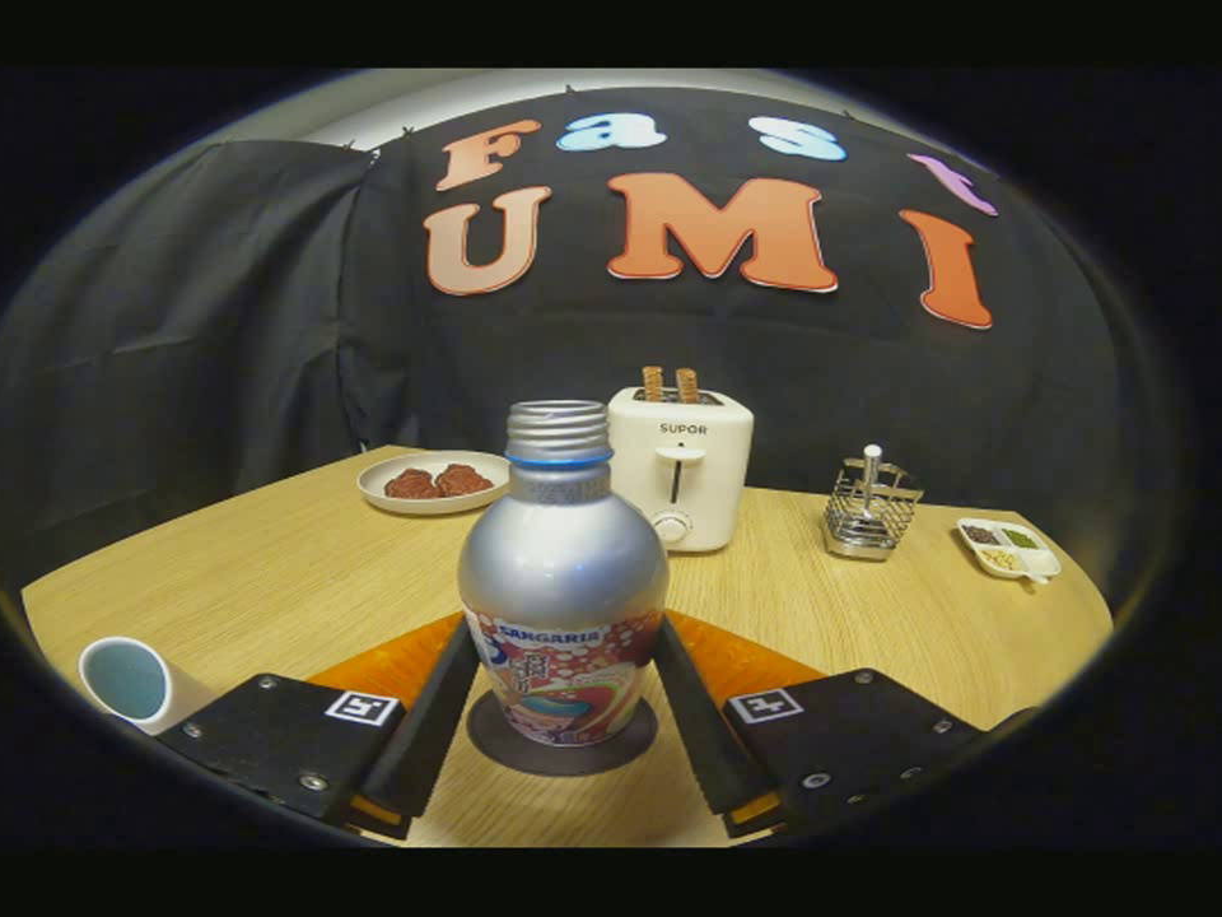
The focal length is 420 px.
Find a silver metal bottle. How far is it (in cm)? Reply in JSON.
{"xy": [563, 562], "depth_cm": 10.4}
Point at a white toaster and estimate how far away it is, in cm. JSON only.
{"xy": [681, 443], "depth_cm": 35.2}
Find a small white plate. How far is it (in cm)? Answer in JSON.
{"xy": [433, 462], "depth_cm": 67.4}
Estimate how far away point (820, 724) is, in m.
0.06
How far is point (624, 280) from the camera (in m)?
0.67
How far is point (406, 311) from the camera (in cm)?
87.9
